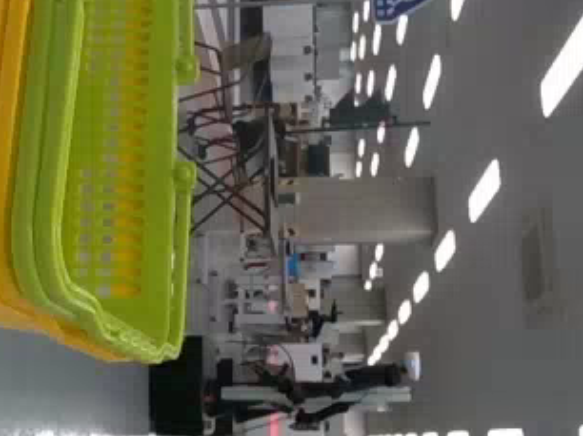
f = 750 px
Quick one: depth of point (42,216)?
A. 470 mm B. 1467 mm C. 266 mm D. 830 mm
C
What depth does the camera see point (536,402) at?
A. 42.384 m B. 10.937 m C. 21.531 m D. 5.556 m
D
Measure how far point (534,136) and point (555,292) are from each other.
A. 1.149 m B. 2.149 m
A
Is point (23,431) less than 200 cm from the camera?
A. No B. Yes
A
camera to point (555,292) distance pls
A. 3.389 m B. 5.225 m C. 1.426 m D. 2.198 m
B
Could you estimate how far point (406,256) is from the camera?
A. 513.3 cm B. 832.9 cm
B
